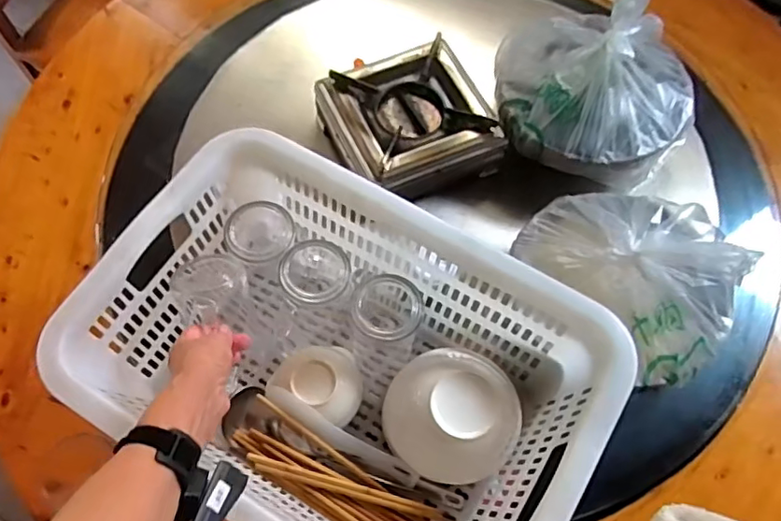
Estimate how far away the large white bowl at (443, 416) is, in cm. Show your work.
Edge pixels: (381, 416), (522, 416)
Real size ~ 15.8 cm
Size in pixels = 522 - 381 = 141 px
Focal length ~ 570 px
Depth = focal length * real size / size in pixels = 570 * 15.8 / 141 = 63.9 cm
